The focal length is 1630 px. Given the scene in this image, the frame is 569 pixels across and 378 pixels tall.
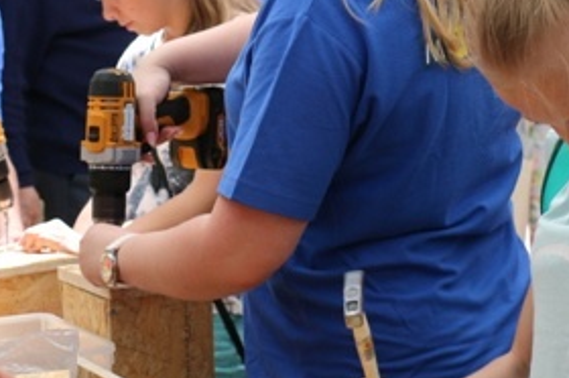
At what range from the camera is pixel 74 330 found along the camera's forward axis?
283 cm

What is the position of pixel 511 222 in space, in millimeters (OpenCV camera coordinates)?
(409, 60, 2990)

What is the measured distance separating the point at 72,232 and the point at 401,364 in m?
1.16

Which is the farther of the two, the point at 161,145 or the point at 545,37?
the point at 161,145

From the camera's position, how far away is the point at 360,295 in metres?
2.64

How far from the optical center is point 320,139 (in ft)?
8.55

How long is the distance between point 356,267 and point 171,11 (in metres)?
1.79

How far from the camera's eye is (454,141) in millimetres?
2757

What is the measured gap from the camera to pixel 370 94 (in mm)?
2645

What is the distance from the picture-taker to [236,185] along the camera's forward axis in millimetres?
2611

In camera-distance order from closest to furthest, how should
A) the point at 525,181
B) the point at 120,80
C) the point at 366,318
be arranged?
the point at 366,318 < the point at 120,80 < the point at 525,181

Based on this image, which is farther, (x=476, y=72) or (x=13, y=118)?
(x=13, y=118)

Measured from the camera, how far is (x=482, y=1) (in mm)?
2353

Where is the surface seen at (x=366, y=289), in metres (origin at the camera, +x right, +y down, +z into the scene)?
(0.14, 0.17, 2.75)

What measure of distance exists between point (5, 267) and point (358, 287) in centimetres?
110

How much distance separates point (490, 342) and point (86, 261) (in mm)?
785

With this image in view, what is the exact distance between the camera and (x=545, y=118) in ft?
7.64

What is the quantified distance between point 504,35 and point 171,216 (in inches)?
41.8

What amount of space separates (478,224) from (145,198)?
58.8 inches

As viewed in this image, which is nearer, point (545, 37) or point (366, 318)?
point (545, 37)

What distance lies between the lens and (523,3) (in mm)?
2294

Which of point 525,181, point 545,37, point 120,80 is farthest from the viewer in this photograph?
point 525,181

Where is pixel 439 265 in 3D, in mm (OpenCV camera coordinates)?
(261, 128, 2777)
